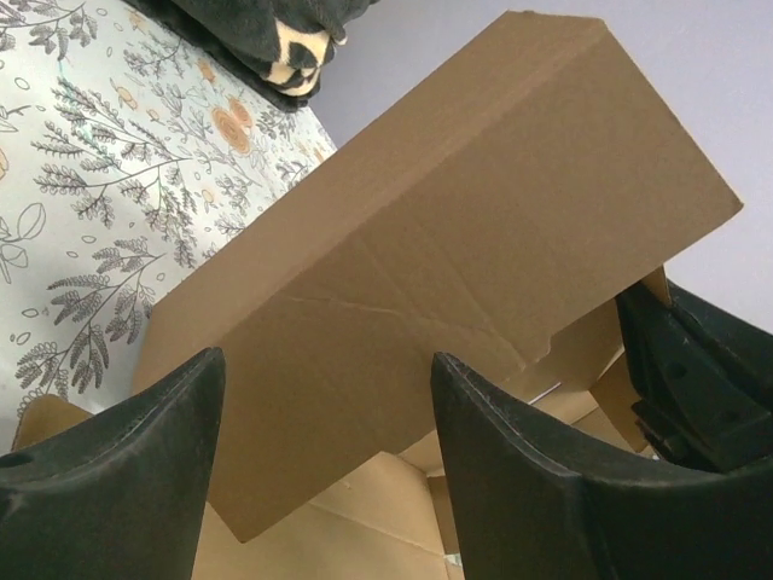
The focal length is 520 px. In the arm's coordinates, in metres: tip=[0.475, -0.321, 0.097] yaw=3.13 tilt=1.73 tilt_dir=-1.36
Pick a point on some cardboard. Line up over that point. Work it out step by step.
Cardboard: at (526, 186)
Where the gripper would land: (326, 363)
Gap right in the picture: about -0.008 m (measured parallel to the ground, though from here the point appears right of the landing spot)
Gap up in the picture: about 0.013 m
Picture right, in the arm's axes = (cos(yaw), sin(yaw)) = (cos(3.13), sin(3.13)) = (-1.000, 0.012)
Picture up, in the arm's axes = (-sin(yaw), cos(yaw)) = (-0.012, -1.000)
Move = gap right * picture right + gap up * picture up = -0.008 * (-1.000, 0.012) + 0.013 * (-0.012, -1.000) = (0.008, -0.013) m
New position = tip + move = (0.475, -0.321) + (0.008, -0.013) = (0.483, -0.334) m
Length of the move = sqrt(0.008^2 + (-0.013)^2) = 0.015 m
Already lined up (within 0.02 m)? 0.015 < 0.02, so yes
